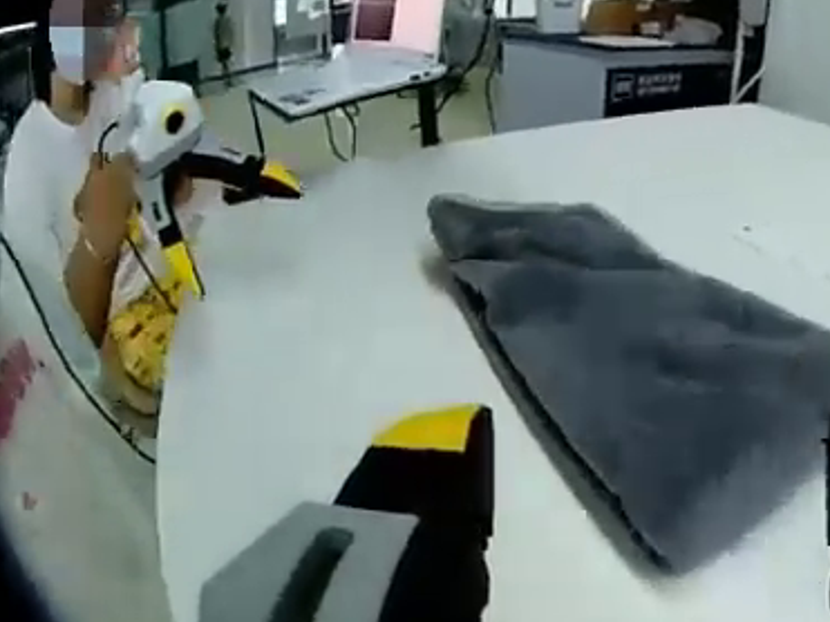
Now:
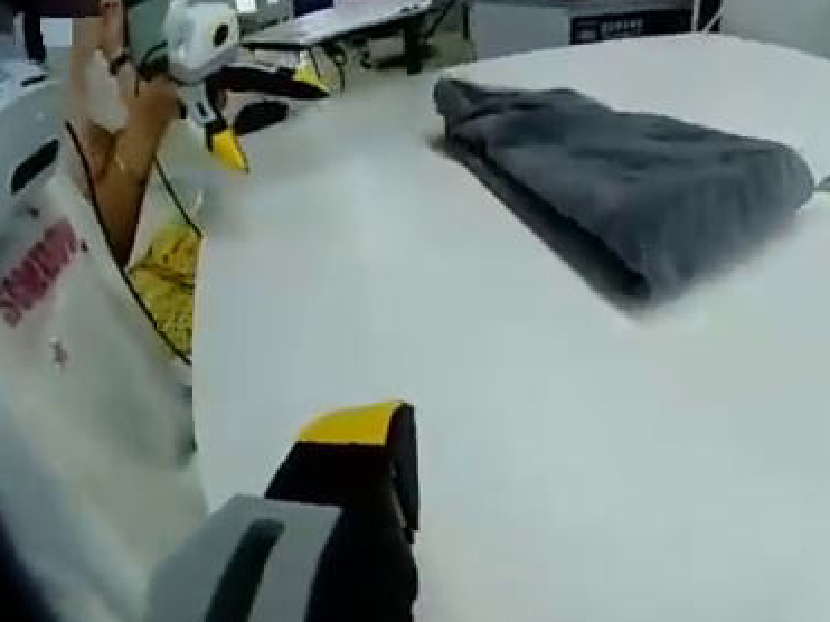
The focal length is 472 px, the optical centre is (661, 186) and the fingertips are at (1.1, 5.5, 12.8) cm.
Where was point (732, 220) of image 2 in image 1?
[782, 480]
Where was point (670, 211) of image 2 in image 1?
[703, 477]
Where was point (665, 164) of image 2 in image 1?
[701, 380]
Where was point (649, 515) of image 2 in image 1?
out of view
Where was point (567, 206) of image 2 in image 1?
[575, 442]
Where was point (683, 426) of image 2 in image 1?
out of view
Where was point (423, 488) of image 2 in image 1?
out of view
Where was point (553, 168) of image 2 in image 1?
[565, 378]
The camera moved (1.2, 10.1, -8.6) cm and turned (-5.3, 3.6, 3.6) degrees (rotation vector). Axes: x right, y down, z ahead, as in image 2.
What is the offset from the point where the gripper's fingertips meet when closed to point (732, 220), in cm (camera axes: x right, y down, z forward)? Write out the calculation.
In image 1: (782, 480)
Lens distortion: too large to triangulate
Estimated depth ≈ 30.9 cm
Right of the camera = (x - centre x) × depth / focal length = (732 - 661) × 30.9 / 472 = 4.6 cm
Down from the camera = (y - centre y) × depth / focal length = (220 - 186) × 30.9 / 472 = 2.2 cm
From the fingertips = (right, down, depth) - fingertips = (4.6, 2.2, 30.9) - (1.1, 5.5, 12.8) = (3.5, -3.3, 18.1) cm
If I closed now, would that point be between the fingertips? no
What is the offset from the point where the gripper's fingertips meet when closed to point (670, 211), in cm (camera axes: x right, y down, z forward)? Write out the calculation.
In image 1: (703, 477)
Lens distortion: too large to triangulate
Estimated depth ≈ 28.8 cm
Right of the camera = (x - centre x) × depth / focal length = (670 - 661) × 28.8 / 472 = 0.5 cm
Down from the camera = (y - centre y) × depth / focal length = (211 - 186) × 28.8 / 472 = 1.5 cm
From the fingertips = (right, down, depth) - fingertips = (0.5, 1.5, 28.8) - (1.1, 5.5, 12.8) = (-0.6, -4.0, 16.0) cm
If I closed now, would that point be between the fingertips? no
